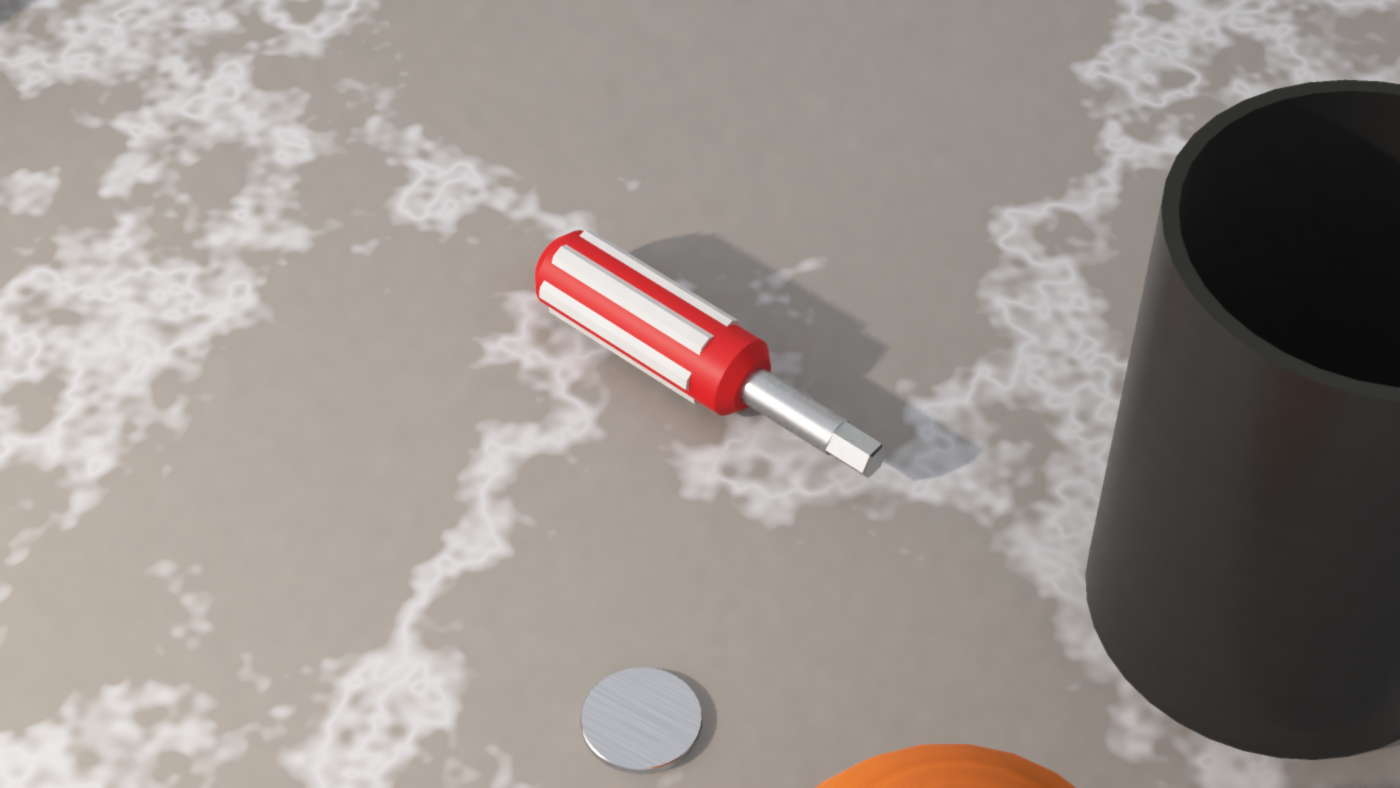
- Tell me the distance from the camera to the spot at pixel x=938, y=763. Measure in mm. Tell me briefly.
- 407 millimeters.
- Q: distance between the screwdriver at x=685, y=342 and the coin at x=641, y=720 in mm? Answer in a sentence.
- That's roughly 86 millimeters.
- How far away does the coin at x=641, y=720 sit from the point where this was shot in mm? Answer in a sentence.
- I'd estimate 483 millimeters.
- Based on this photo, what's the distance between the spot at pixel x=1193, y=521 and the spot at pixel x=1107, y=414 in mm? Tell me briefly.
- ~93 millimeters
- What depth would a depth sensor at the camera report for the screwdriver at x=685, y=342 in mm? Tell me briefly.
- Looks like 526 millimeters.
